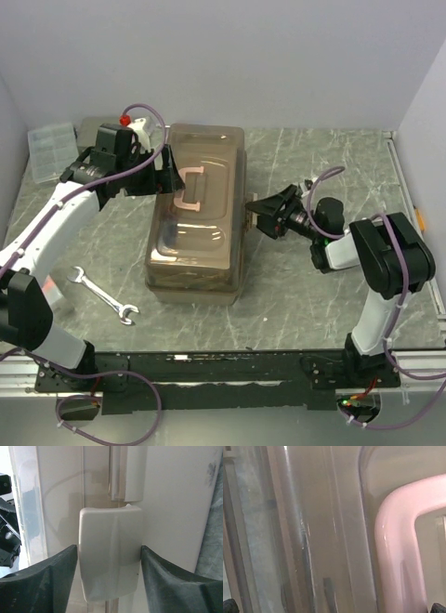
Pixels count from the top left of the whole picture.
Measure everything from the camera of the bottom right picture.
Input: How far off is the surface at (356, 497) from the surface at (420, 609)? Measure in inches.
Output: 2.2
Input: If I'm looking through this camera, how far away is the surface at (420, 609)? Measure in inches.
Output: 5.6
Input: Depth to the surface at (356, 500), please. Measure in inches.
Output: 5.7
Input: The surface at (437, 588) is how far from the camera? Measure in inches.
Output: 6.3
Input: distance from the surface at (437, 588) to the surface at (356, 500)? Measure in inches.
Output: 2.4
